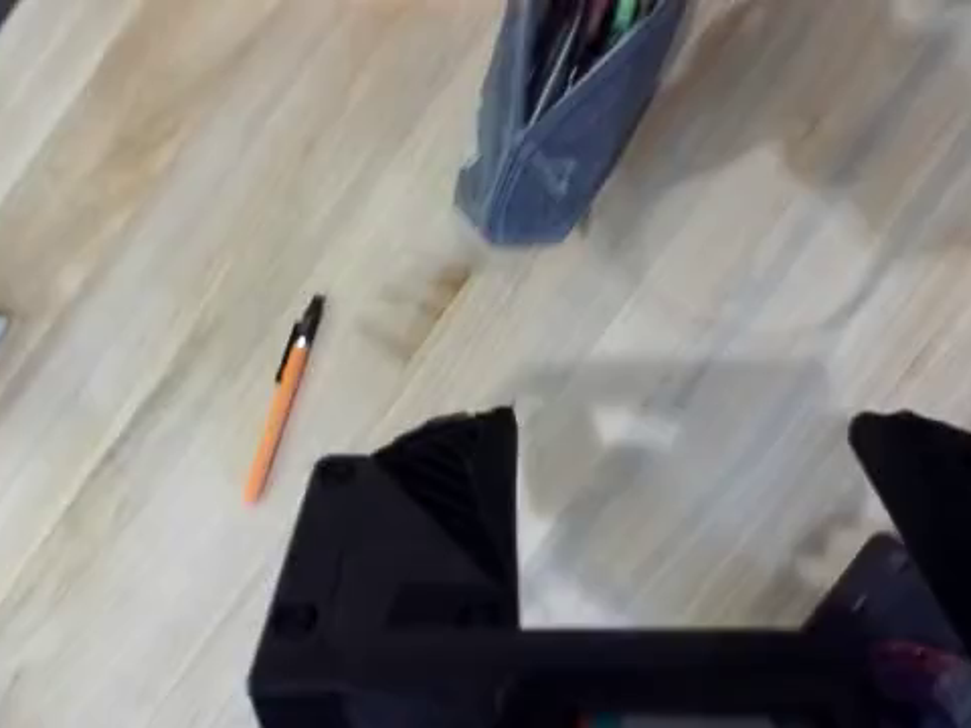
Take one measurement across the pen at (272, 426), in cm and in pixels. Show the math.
Actual span ≈ 14.0 cm
Edge pixels: (248, 499), (316, 296)
Apparent span = √((316 - 248)² + (499 - 296)²) = 214 px
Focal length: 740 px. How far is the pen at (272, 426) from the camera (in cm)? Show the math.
Depth = focal length · actual span / apparent span = 740 · 14.0 / 214 = 48.4 cm
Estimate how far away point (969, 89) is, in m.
0.435
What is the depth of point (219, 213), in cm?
50.5
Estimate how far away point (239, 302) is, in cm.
49.8
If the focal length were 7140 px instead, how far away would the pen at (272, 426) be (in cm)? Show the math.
Depth = focal length · actual span / apparent span = 7140 · 14.0 / 214 = 467.1 cm
